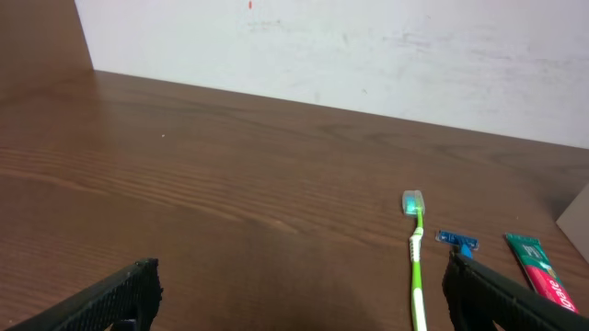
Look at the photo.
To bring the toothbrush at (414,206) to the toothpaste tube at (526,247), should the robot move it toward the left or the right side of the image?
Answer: right
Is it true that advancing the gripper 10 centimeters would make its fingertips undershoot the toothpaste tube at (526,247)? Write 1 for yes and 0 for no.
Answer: 1
